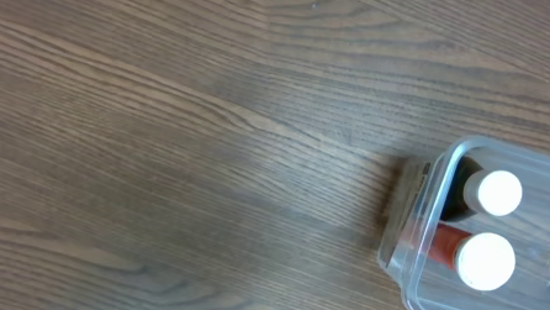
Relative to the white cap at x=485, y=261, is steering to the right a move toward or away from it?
Toward
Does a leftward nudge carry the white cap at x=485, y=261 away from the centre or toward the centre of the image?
Toward the centre
